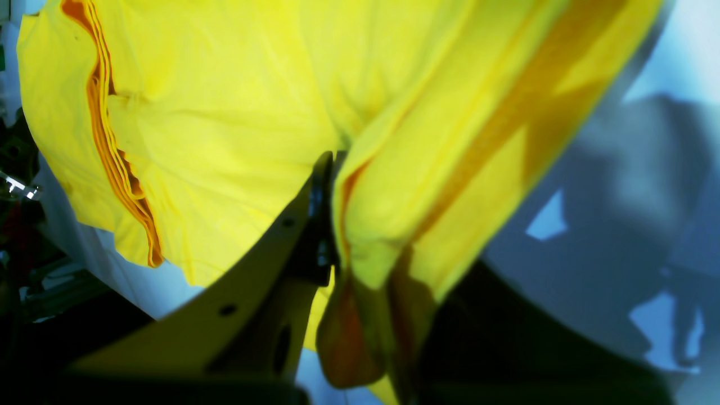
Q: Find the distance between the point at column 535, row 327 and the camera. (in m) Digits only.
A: 0.06
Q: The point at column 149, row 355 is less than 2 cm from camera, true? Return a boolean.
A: False
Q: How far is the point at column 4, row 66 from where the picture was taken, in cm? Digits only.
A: 40
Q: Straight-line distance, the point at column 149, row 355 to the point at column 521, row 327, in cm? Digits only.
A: 6
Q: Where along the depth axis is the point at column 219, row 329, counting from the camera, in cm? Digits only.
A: 5
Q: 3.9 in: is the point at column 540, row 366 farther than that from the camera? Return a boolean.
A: False
